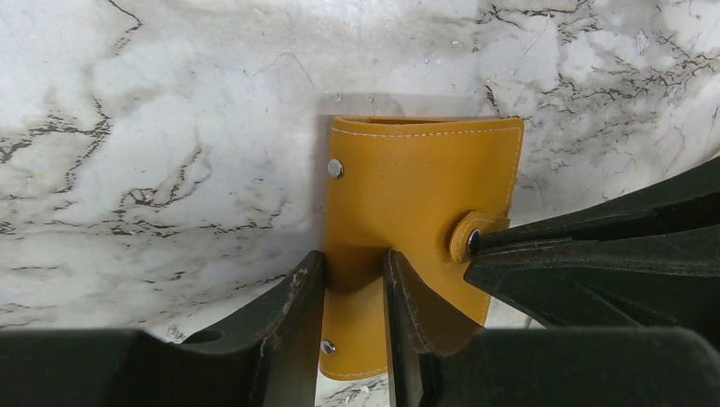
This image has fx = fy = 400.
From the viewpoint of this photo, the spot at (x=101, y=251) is five inches away.
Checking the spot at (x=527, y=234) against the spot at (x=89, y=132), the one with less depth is the spot at (x=89, y=132).
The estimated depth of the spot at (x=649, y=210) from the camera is five inches.
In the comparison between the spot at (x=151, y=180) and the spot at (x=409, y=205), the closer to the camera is the spot at (x=151, y=180).
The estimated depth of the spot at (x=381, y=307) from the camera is six inches.
